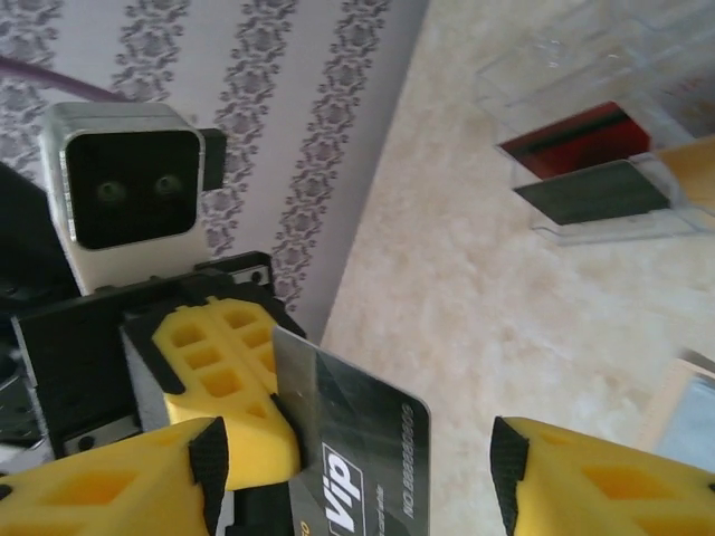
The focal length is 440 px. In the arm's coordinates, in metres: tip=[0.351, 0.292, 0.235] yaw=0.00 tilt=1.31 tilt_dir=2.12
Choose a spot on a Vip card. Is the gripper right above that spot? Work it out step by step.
Vip card: at (358, 442)
Where the gripper would land: (369, 439)
Gap right in the image ~ -0.007 m
Gap up in the image ~ 0.000 m
Image right, in the arm's axes = (cos(yaw), sin(yaw)) = (cos(0.00), sin(0.00)) = (1.000, 0.000)
Image up, in the arm's axes = (-sin(yaw), cos(yaw)) = (0.000, 1.000)
Move = gap right * image right + gap up * image up = -0.007 * (1.000, 0.000) + 0.000 * (0.000, 1.000) = (-0.007, 0.000) m
Goal = tip + move = (0.351, 0.292) + (-0.007, 0.000) = (0.344, 0.292) m
Distance to move = sqrt((-0.007)**2 + 0.000**2) = 0.007 m
Lined up (within 0.02 m)? 0.007 < 0.02, so yes
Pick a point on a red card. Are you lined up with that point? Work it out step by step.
Red card: at (575, 141)
Where the gripper would land: (369, 439)
Gap right in the image ~ -0.021 m (measured in the arm's xy plane; from this camera angle, the point appears right of the landing spot)
Gap up in the image ~ 0.184 m
Image right, in the arm's axes = (cos(yaw), sin(yaw)) = (cos(0.00), sin(0.00)) = (1.000, 0.000)
Image up, in the arm's axes = (-sin(yaw), cos(yaw)) = (0.000, 1.000)
Move = gap right * image right + gap up * image up = -0.021 * (1.000, 0.000) + 0.184 * (0.000, 1.000) = (-0.021, 0.184) m
Goal = tip + move = (0.351, 0.292) + (-0.021, 0.184) = (0.330, 0.476) m
Distance to move = sqrt((-0.021)**2 + 0.184**2) = 0.185 m
Lined up (within 0.02 m)? 0.185 >= 0.02, so no
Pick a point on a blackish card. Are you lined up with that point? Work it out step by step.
Blackish card: at (598, 191)
Where the gripper would land: (369, 439)
Gap right in the image ~ -0.032 m (measured in the arm's xy plane; from this camera angle, the point appears right of the landing spot)
Gap up in the image ~ 0.164 m
Image right, in the arm's axes = (cos(yaw), sin(yaw)) = (cos(0.00), sin(0.00)) = (1.000, 0.000)
Image up, in the arm's axes = (-sin(yaw), cos(yaw)) = (0.000, 1.000)
Move = gap right * image right + gap up * image up = -0.032 * (1.000, 0.000) + 0.164 * (0.000, 1.000) = (-0.032, 0.164) m
Goal = tip + move = (0.351, 0.292) + (-0.032, 0.164) = (0.319, 0.456) m
Distance to move = sqrt((-0.032)**2 + 0.164**2) = 0.167 m
Lined up (within 0.02 m)? 0.167 >= 0.02, so no
